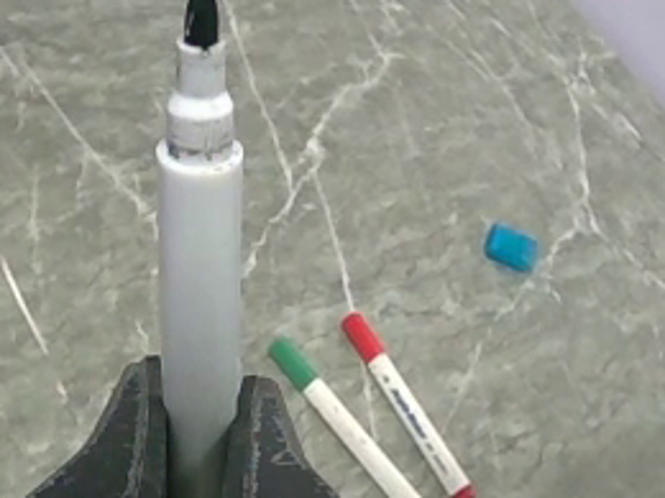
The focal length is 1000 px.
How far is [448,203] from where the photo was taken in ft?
2.246

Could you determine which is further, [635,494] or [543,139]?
[543,139]

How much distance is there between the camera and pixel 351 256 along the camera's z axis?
615 mm

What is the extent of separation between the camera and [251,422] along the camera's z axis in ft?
0.389

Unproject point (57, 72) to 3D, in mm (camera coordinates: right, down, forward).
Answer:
(-171, -110, 615)

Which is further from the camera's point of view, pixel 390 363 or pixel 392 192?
pixel 392 192

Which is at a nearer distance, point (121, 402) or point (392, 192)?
point (121, 402)

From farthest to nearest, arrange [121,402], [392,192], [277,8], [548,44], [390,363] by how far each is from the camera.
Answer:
[548,44]
[277,8]
[392,192]
[390,363]
[121,402]

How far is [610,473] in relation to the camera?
0.588 metres

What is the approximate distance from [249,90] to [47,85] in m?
0.138

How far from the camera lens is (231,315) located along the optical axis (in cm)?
11.4

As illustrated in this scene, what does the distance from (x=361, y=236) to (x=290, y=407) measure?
14.4 centimetres

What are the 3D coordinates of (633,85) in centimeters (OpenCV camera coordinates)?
(25.6, -14.0, 88.2)

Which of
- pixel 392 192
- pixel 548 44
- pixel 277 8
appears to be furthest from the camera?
pixel 548 44

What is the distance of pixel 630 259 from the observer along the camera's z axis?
0.726m

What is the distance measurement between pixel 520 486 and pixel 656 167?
360mm

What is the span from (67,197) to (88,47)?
13.3 centimetres

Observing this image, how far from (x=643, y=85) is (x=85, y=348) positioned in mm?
586

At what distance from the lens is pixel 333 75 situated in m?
0.726

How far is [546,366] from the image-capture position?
623 mm

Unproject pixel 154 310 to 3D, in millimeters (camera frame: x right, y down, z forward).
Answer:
(-95, 33, 531)

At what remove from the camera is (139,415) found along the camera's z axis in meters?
0.119

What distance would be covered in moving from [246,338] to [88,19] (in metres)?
0.259
